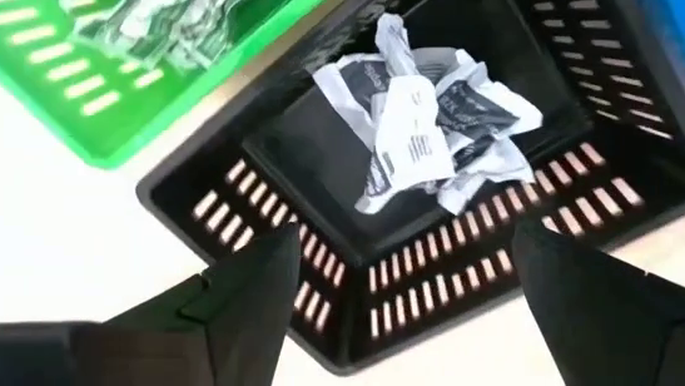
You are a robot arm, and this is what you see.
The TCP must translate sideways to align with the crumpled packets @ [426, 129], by 0.9 cm to the right.
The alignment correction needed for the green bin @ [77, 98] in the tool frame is 10.5 cm to the left and 3.1 cm up.
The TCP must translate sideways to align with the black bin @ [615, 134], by 8.3 cm to the right.
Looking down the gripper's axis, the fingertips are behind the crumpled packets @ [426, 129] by 3.6 cm.
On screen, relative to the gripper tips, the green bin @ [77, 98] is higher.
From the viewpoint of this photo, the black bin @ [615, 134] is 15.2 cm away.
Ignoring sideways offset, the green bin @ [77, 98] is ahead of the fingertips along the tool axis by 3.4 cm.
